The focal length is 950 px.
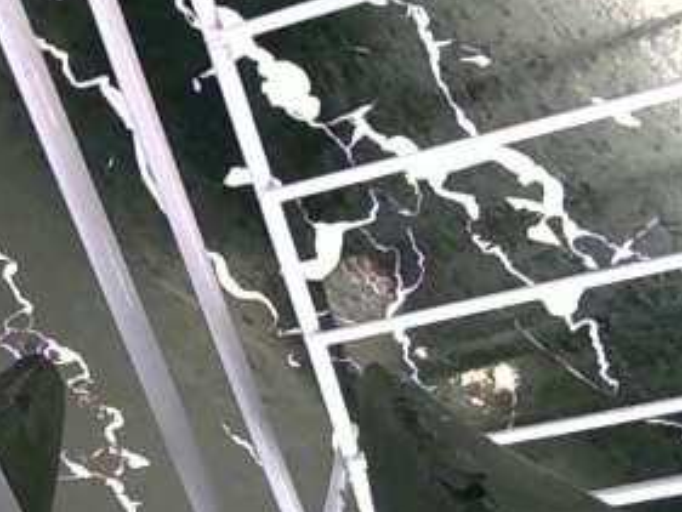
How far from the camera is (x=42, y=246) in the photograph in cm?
19.2

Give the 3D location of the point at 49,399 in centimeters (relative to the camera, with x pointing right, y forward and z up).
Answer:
(-4.5, 14.2, -2.2)

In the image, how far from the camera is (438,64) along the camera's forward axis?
0.179 meters

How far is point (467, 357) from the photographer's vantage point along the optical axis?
0.670ft

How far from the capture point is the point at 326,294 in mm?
198

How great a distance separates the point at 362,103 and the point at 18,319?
87 millimetres

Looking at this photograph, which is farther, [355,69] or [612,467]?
[612,467]

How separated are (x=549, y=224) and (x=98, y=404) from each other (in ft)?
0.341

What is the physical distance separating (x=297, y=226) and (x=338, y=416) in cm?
4.6

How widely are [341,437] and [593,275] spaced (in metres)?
0.064

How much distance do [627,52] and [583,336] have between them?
0.059 meters

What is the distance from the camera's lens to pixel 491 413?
0.688 ft

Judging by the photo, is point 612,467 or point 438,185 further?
point 612,467

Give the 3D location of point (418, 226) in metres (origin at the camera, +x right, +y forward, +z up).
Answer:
(0.015, 0.192, 0.006)

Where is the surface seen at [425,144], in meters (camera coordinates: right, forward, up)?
(0.016, 0.185, 0.021)

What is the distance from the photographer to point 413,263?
19.5 cm

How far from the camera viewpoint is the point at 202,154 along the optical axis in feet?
0.607

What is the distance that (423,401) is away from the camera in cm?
12.8

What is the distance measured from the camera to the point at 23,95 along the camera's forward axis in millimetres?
179
